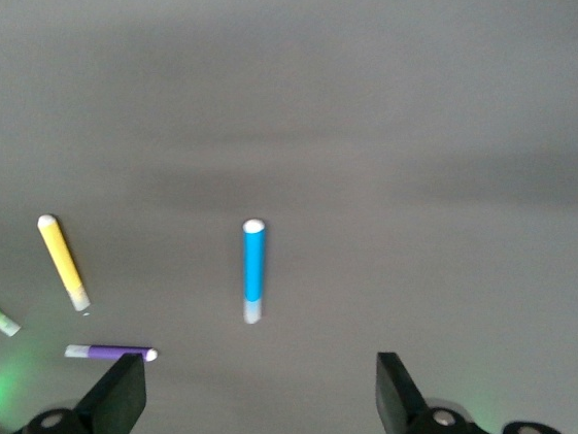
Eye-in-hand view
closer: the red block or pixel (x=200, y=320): Not found
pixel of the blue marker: (x=253, y=270)
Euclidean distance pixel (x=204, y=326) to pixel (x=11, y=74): 305 millimetres
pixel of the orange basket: No orange basket in this image
